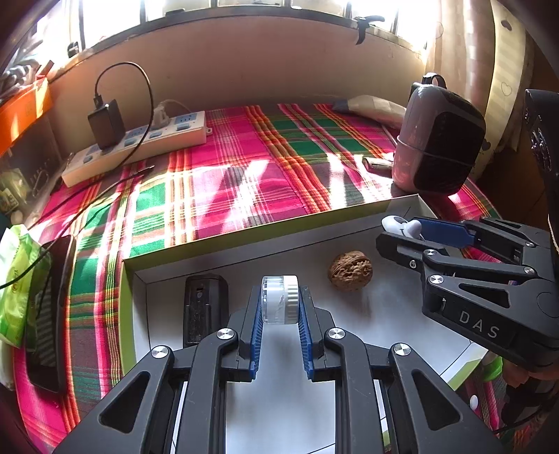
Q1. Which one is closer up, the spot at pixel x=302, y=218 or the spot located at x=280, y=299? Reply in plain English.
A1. I'd say the spot located at x=280, y=299.

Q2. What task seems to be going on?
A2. Picking up a small object

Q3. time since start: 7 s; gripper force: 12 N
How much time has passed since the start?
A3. 7 seconds have passed since the start.

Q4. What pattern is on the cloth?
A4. Plaid

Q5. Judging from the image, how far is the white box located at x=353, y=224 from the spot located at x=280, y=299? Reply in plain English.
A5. roughly 9 centimetres

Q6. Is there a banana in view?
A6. No, there is no banana in view.

